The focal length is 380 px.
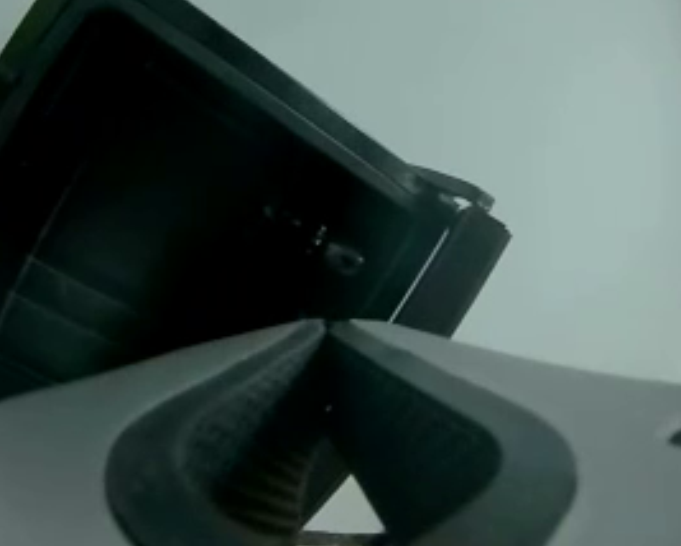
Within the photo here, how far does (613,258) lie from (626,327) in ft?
1.291

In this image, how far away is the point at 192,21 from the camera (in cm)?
20.3

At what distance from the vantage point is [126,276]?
54.7cm

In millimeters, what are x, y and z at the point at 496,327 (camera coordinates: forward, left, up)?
(1009, -400, -156)

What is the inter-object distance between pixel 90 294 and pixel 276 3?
0.557 m

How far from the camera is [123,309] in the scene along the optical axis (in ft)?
1.863

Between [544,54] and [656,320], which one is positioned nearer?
[544,54]

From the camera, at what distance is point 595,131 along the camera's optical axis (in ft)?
2.962

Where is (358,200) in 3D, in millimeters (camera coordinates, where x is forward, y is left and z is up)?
(354, -17, 66)

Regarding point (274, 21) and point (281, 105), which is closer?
point (281, 105)

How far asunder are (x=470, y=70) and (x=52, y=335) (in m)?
0.911

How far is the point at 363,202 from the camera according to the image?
348 millimetres

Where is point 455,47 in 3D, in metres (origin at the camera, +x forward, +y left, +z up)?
(0.664, -0.241, 0.440)

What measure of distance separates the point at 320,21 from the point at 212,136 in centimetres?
28.7

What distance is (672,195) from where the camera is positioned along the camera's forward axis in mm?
1193

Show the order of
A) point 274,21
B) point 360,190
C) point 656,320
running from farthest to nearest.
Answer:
point 656,320
point 274,21
point 360,190

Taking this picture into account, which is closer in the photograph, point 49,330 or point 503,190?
point 49,330

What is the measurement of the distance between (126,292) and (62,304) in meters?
0.104

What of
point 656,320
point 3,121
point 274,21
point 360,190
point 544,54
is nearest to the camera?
point 3,121

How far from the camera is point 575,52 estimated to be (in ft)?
2.556

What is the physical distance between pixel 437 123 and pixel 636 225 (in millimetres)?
922

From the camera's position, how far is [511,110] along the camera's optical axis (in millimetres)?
773

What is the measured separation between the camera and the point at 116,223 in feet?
1.672
